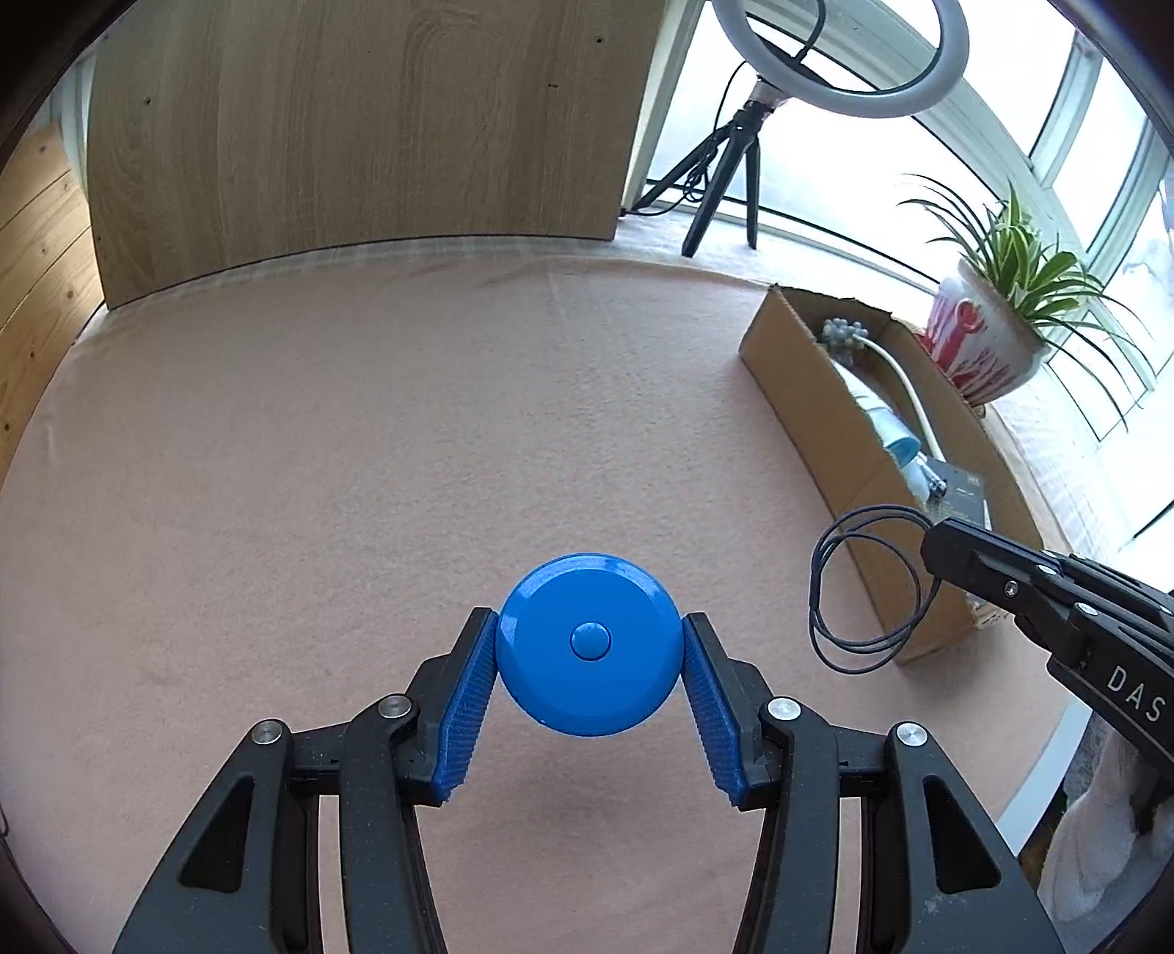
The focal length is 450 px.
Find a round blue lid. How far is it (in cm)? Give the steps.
Position in the image: (588, 634)
Endpoints: (496, 644), (682, 644)
Apparent size = 682 − 496 = 186 px
Real size ≈ 4.7 cm
Distance = focal length × real size ÷ apparent size = 450 × 4.7 ÷ 186 = 11.4 cm
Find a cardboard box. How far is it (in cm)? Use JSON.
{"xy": [853, 472], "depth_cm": 22.4}
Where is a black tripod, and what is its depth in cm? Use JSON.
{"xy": [739, 133], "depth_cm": 32.4}
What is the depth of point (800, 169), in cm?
47.4
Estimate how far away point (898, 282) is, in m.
0.62
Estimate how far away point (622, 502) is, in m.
0.22
